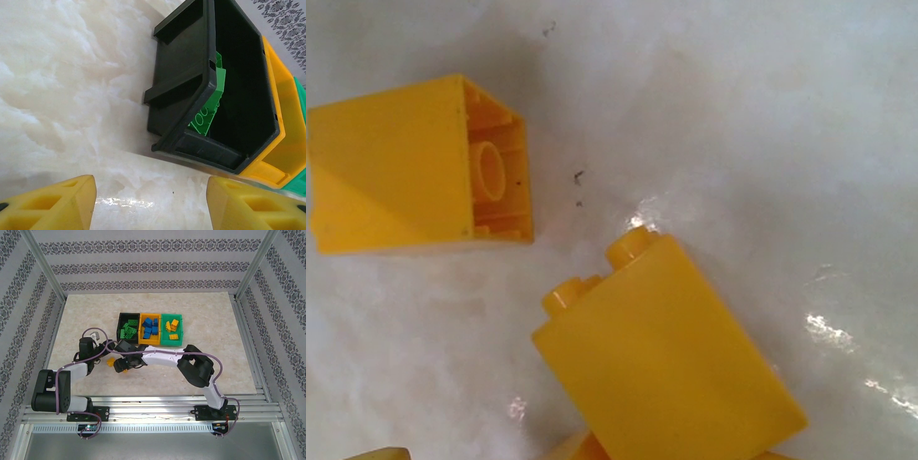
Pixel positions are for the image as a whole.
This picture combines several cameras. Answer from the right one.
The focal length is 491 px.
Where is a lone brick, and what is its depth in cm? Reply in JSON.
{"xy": [422, 164], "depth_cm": 9.6}
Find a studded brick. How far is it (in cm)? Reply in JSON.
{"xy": [664, 363], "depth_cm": 8.3}
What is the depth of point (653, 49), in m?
0.11
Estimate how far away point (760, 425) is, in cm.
7.8
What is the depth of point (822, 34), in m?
0.10
